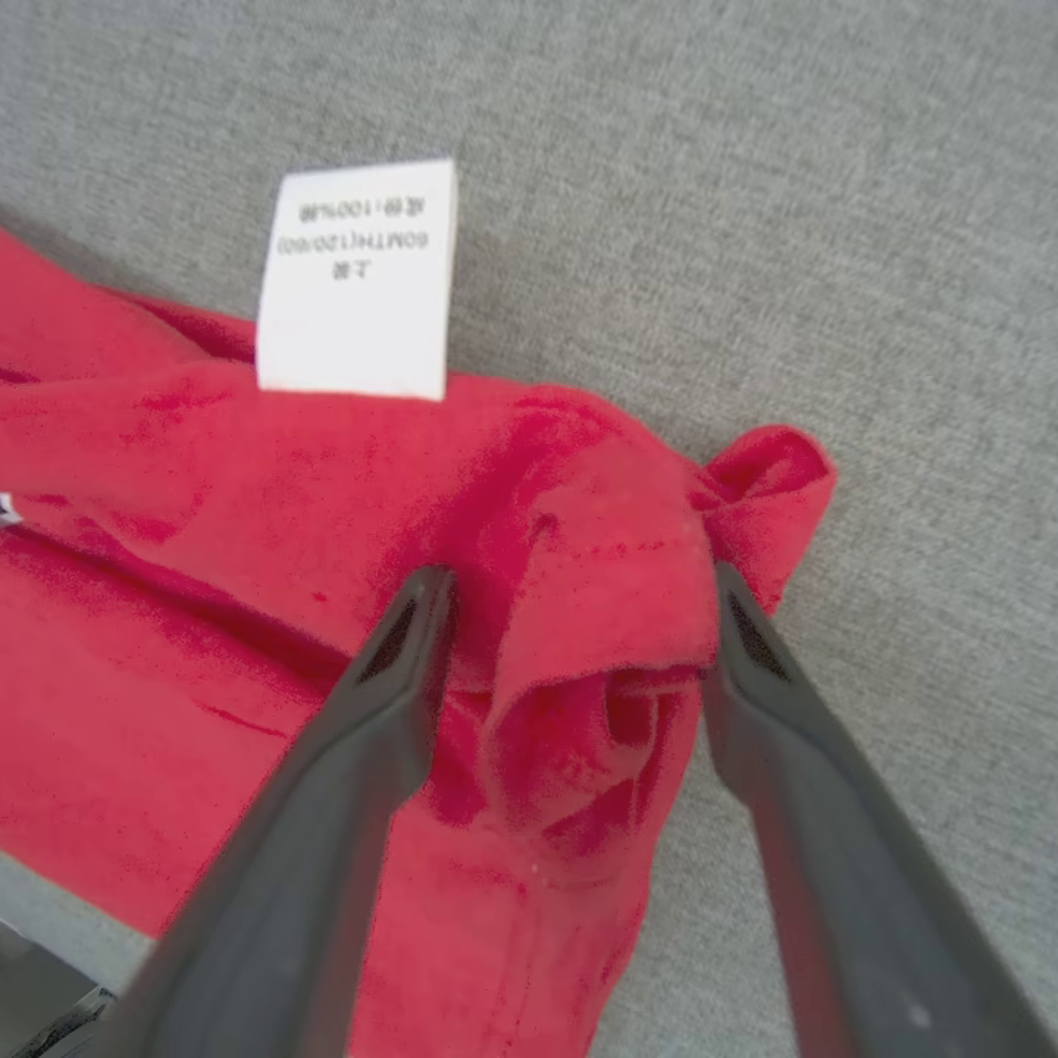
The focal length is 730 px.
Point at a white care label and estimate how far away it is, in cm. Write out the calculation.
Location: (357, 281)
Opposite edges: (349, 392), (363, 166)
Span in pixels = √((363 - 349)² + (392 - 166)²) = 226 px
Actual span ≈ 3.2 cm
Distance = focal length · actual span / span in pixels = 730 · 3.2 / 226 = 10.3 cm
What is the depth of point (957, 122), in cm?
11.3
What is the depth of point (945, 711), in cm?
11.9
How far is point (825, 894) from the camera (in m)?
0.063
